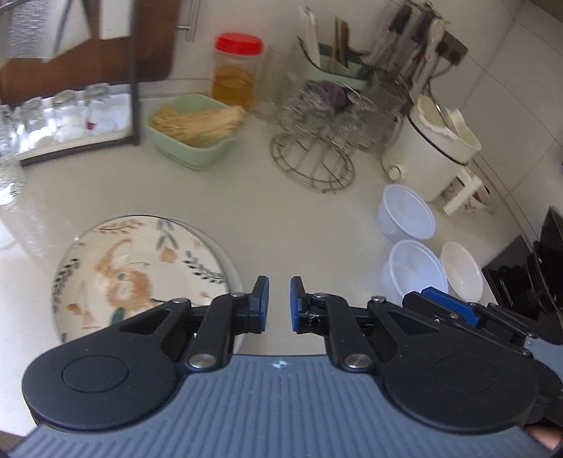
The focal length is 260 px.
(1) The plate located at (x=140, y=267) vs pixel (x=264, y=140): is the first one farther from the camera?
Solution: no
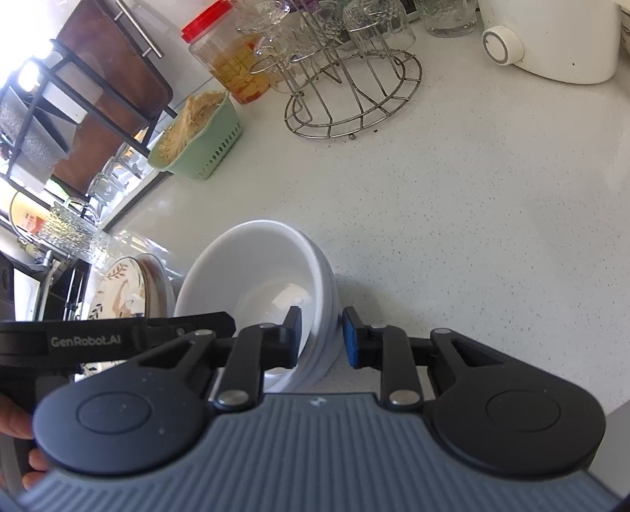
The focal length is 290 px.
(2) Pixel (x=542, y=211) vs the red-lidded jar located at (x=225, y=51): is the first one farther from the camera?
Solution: no
